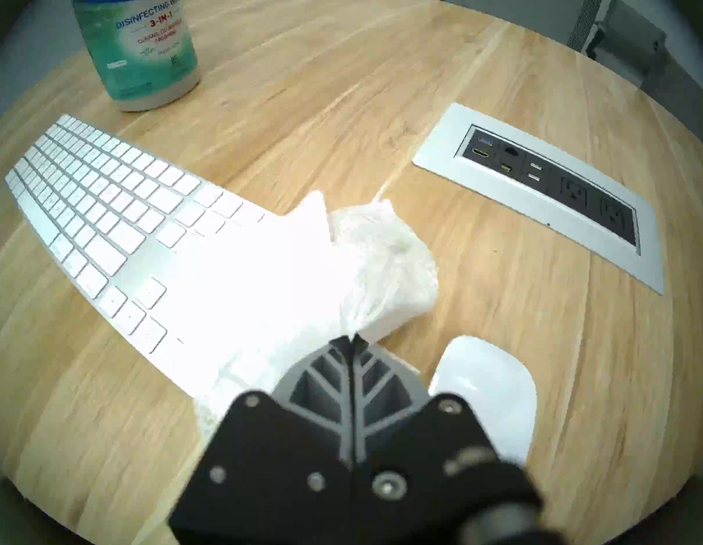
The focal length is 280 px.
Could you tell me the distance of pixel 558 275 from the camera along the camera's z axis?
0.186m

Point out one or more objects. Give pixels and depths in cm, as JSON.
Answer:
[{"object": "mouse", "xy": [488, 392], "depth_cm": 13.5}, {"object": "wipe", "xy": [288, 283], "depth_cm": 15.4}]

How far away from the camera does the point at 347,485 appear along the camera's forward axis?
0.159 ft

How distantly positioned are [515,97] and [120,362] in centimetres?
45.3

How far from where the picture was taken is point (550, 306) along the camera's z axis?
0.570 ft

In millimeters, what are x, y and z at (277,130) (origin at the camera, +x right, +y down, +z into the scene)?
(-66, -128, 243)

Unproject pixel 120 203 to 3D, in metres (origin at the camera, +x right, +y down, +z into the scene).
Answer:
(-0.173, -0.052, 0.187)

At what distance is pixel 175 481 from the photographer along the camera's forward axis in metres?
0.117

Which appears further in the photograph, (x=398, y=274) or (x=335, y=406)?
(x=398, y=274)

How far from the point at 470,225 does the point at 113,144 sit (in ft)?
1.035

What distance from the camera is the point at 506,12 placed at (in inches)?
23.11

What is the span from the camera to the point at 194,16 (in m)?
0.423

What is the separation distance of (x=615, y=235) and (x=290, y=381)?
0.283m

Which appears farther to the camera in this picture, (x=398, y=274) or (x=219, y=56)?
(x=219, y=56)

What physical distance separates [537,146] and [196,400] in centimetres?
35.0

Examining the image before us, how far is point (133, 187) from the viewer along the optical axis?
0.194 metres

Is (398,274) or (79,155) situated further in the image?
(79,155)

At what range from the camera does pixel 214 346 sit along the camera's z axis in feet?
0.479
